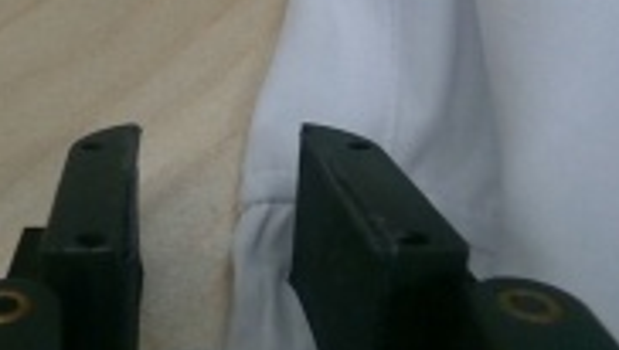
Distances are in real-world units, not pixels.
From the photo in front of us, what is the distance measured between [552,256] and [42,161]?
75 mm

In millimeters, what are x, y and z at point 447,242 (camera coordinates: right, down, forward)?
(13, 6, 75)

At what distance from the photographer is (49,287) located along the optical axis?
0.222ft

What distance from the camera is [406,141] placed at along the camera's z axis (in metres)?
0.108

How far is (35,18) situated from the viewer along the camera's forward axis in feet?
0.403

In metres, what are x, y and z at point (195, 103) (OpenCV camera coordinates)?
(-0.019, -0.012, 0.123)

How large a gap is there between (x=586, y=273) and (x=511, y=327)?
0.039 meters

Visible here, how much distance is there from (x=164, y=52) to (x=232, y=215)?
33mm

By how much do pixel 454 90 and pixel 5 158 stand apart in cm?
7.0

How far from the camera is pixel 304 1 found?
130 millimetres

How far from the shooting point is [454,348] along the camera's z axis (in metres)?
0.076

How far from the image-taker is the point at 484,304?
73 mm

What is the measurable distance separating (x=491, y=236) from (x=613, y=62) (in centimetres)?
3.3

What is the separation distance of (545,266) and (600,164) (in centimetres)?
1.7

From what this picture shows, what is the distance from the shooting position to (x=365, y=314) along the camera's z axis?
0.255ft

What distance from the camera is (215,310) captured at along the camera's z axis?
10.4 cm

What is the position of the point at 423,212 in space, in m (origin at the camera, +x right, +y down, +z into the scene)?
(0.011, 0.004, 0.080)

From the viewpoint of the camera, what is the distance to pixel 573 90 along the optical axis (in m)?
0.113
